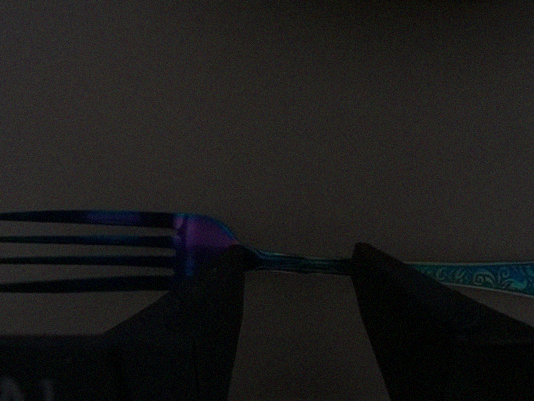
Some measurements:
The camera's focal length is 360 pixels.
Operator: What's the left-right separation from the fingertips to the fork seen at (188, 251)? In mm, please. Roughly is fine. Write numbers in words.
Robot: left by thirty-four millimetres
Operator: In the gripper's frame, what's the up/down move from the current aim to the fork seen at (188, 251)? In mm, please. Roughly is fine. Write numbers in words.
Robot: up by four millimetres
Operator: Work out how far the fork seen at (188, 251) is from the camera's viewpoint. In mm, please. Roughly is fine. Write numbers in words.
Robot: one hundred ten millimetres
